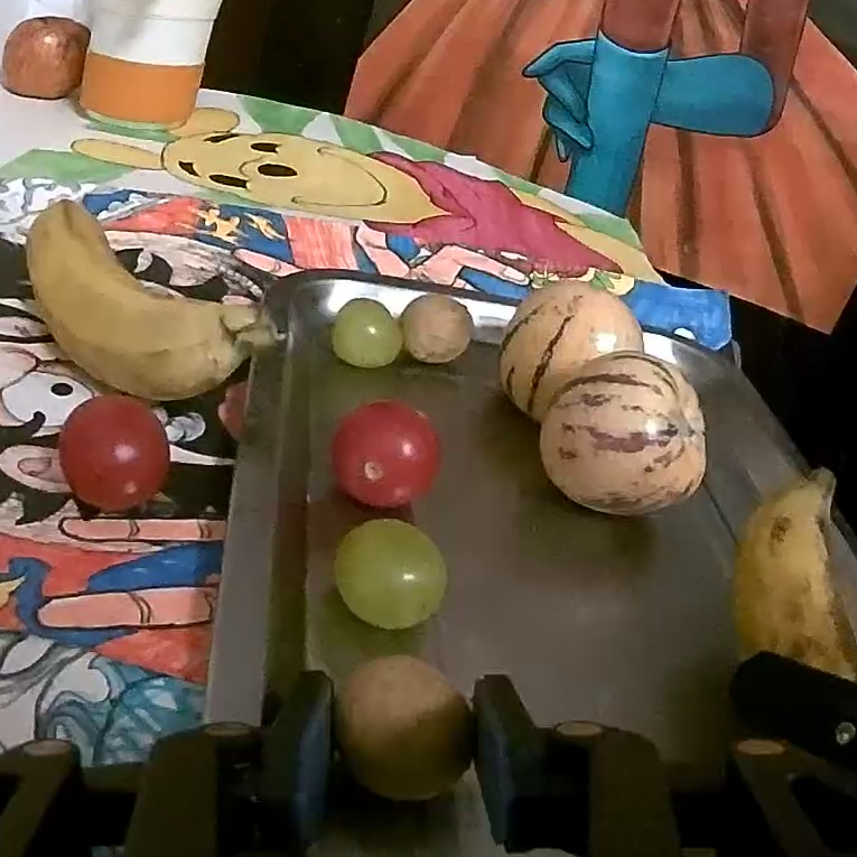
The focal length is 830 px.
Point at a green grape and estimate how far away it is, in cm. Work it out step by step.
Pixel: (384, 569)
Edge pixels: (335, 574), (446, 574)
Size in pixels = 446 - 335 = 111 px
True size ≈ 2.6 cm
Distance from the camera = focal length * true size / size in pixels = 830 * 2.6 / 111 = 19.4 cm
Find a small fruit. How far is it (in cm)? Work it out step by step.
Pixel: (403, 722)
Edge pixels: (404, 655), (404, 800)
Size in pixels = 800 - 655 = 145 px
True size ≈ 2.7 cm
Distance from the camera = focal length * true size / size in pixels = 830 * 2.7 / 145 = 15.5 cm
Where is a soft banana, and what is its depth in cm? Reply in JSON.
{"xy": [142, 342], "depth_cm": 22.1}
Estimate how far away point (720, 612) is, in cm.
23.6
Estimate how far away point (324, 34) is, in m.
0.72
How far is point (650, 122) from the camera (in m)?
0.74
